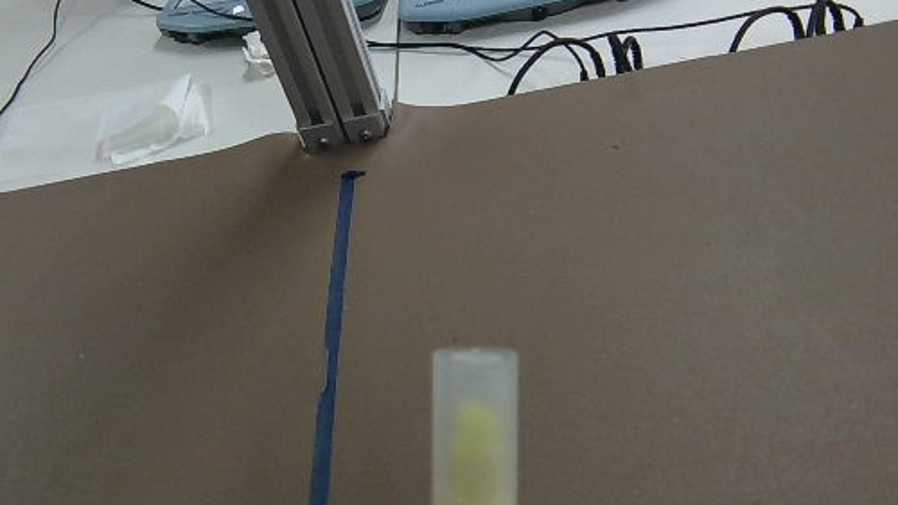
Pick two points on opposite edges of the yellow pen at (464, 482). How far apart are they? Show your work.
True size ≈ 1.4 cm
Opposite edges: (433, 482), (516, 482)
Apparent size = 516 − 433 = 83 px
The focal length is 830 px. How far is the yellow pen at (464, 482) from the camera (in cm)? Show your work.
Depth = focal length × true size ÷ apparent size = 830 × 1.4 ÷ 83 = 14.0 cm
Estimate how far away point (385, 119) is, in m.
0.60
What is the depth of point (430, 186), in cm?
56.8
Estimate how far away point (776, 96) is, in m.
0.55
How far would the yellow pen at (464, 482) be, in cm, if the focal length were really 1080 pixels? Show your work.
Depth = focal length × true size ÷ apparent size = 1080 × 1.4 ÷ 83 = 18.2 cm
